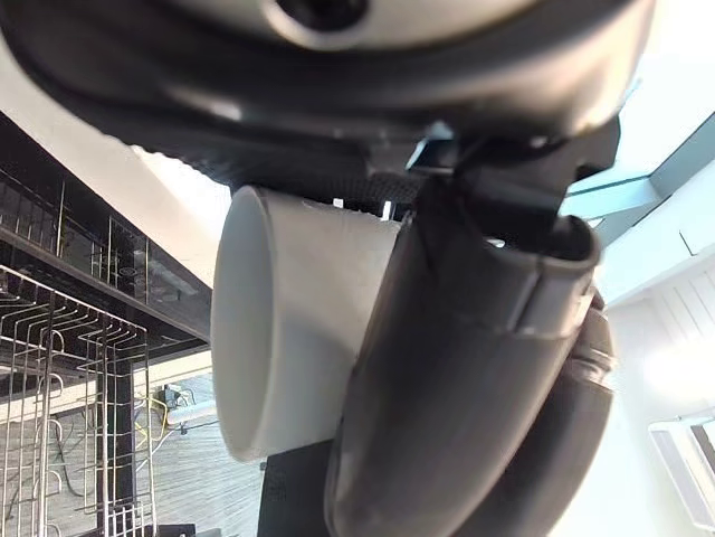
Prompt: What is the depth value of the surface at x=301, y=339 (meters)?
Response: approx. 0.084 meters

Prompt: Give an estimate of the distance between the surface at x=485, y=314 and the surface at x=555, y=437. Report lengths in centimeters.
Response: approx. 4.6 centimeters

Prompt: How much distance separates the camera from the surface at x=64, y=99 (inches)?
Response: approx. 1.9 inches

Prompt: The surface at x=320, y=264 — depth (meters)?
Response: approx. 0.089 meters

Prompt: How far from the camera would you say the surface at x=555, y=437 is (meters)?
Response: approx. 0.078 meters

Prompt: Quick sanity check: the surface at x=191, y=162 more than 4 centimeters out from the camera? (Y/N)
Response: Y

